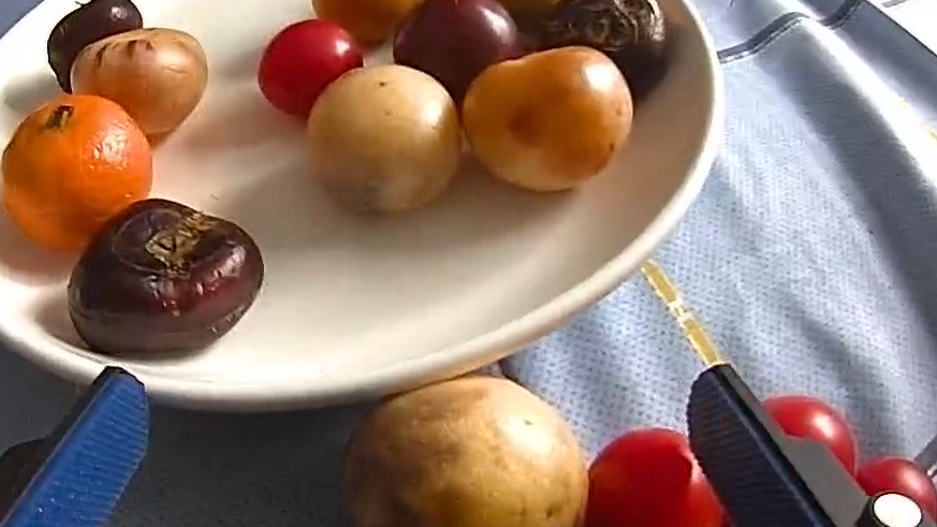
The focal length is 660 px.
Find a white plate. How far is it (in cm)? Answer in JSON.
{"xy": [364, 308], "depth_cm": 15.8}
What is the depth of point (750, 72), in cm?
23.7
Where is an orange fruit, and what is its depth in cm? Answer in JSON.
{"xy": [78, 158], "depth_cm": 15.6}
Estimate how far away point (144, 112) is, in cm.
19.0
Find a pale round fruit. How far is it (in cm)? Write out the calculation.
Location: (382, 134)
Endpoints: (307, 138), (460, 138)
Size in pixels = 460 - 307 = 153 px
True size ≈ 4.0 cm
Distance = focal length · true size / size in pixels = 660 · 4.0 / 153 = 17.3 cm
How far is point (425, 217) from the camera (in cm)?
18.1
